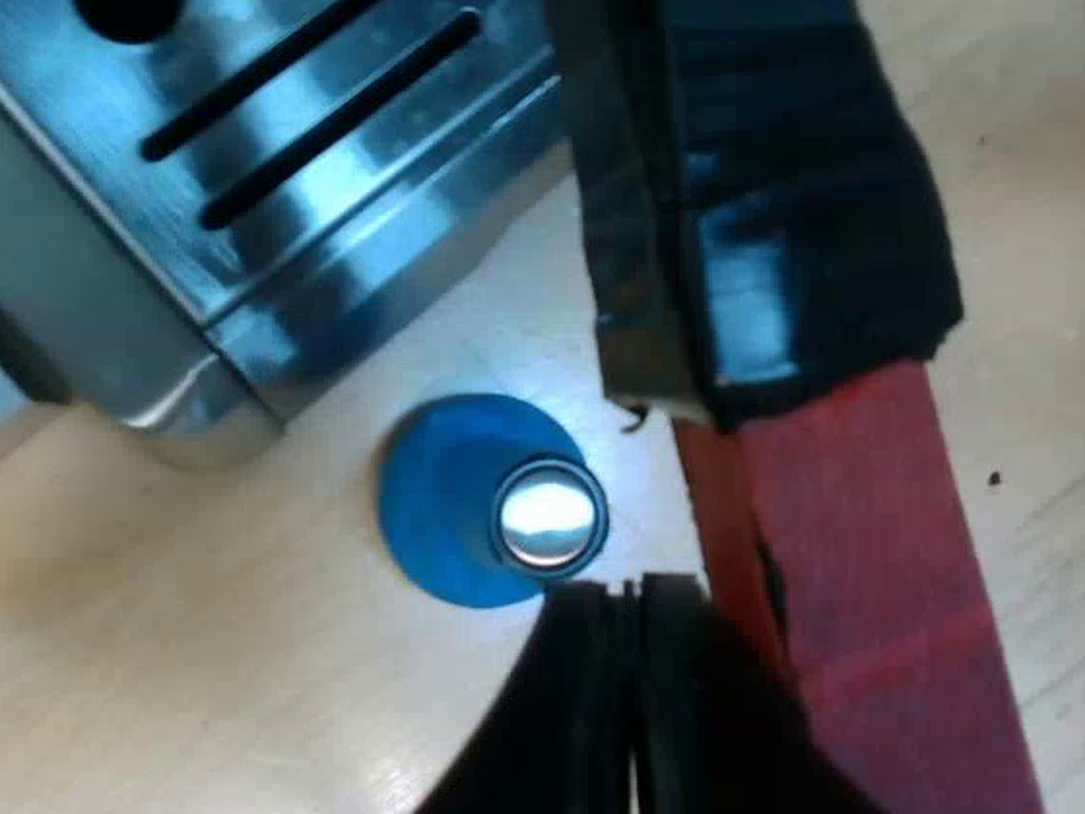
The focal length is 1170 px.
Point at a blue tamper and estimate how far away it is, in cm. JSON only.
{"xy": [445, 508], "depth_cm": 26.7}
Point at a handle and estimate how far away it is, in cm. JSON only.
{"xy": [783, 272], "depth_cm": 9.2}
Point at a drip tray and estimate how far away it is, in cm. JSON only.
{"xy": [297, 119], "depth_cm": 21.9}
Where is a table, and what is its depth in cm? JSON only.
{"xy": [162, 680], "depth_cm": 26.3}
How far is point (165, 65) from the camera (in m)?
0.21
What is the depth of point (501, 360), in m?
0.29
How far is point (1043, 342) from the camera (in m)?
0.34
